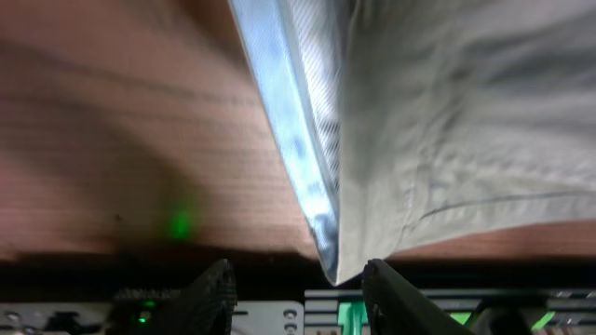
Quick one: the spot at x=562, y=230 or the spot at x=453, y=112, which is farther out from the camera?
(A) the spot at x=562, y=230
(B) the spot at x=453, y=112

(A)

Estimate the real-world distance between the spot at x=464, y=296 and the spot at x=562, y=230.
(A) 0.037 m
(B) 0.075 m

(B)

Taking depth into account, what's the distance between the spot at x=164, y=180 and the spot at x=453, y=112?
(A) 0.150 m
(B) 0.071 m
(C) 0.033 m

(A)

From the camera's point of view, is the spot at x=464, y=296 or the spot at x=164, y=180 farther away?
(A) the spot at x=164, y=180
(B) the spot at x=464, y=296

(B)

For this image, determine the depth of the spot at x=372, y=140.
(A) 0.540 m
(B) 0.280 m
(C) 0.146 m

(C)

Can you estimate how far the spot at x=372, y=140 is from the spot at x=551, y=203?
(A) 0.243 m
(B) 0.122 m

(B)

What is the depth value of the spot at x=551, y=203?
(A) 0.176 m
(B) 0.340 m
(C) 0.091 m

(A)

Give the depth of the spot at x=40, y=183 relative to the camera.
(A) 0.625 m
(B) 0.162 m
(C) 0.319 m
(D) 0.083 m

(B)

